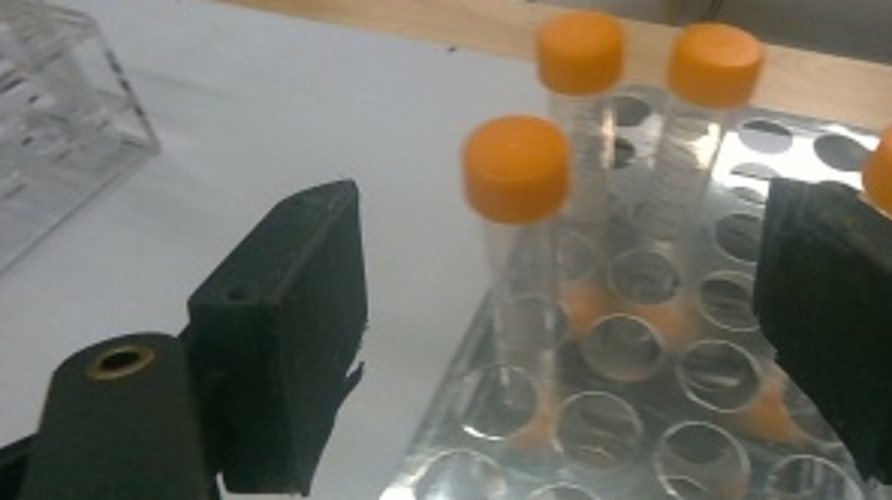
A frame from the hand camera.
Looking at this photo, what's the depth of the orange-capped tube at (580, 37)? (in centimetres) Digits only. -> 15.0
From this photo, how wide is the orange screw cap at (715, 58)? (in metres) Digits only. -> 0.020
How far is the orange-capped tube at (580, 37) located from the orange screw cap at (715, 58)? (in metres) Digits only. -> 0.031
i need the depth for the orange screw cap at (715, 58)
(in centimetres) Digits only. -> 14.5
